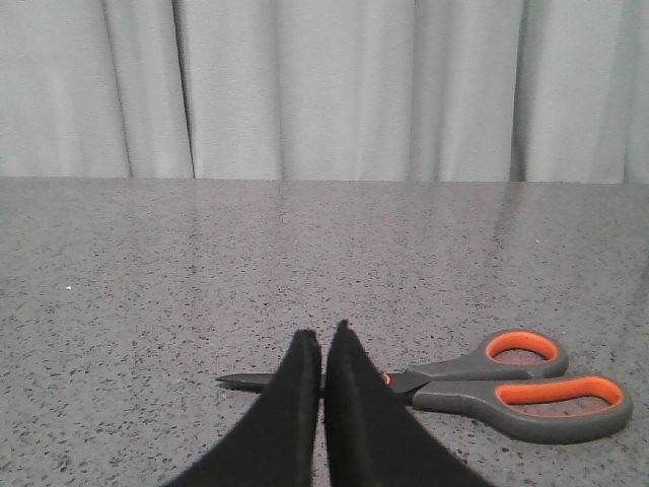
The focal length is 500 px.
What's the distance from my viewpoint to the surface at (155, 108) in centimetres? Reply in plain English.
It's 56.4 cm away.

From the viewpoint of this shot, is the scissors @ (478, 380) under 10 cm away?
no

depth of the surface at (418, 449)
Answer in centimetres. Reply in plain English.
Roughly 7.0 cm.

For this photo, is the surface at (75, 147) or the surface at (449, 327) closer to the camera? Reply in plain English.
Going with the surface at (449, 327).

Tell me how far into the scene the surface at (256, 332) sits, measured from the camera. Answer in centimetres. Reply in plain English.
The surface at (256, 332) sits about 29.9 cm away.

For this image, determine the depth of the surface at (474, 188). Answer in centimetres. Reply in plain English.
60.5 cm.

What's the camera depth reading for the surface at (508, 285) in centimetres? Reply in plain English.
Its depth is about 36.8 cm.

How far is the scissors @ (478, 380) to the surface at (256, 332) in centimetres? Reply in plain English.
Estimated: 12.8 cm.

